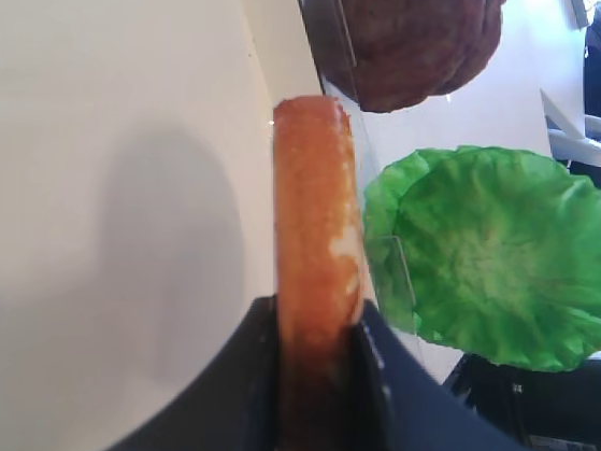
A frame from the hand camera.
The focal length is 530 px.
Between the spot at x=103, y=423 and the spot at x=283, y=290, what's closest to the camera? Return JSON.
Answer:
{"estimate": "spot at x=283, y=290"}
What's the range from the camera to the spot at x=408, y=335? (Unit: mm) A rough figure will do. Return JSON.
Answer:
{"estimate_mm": 317}
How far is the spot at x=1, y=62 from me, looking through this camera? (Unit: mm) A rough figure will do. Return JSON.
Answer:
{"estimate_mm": 154}
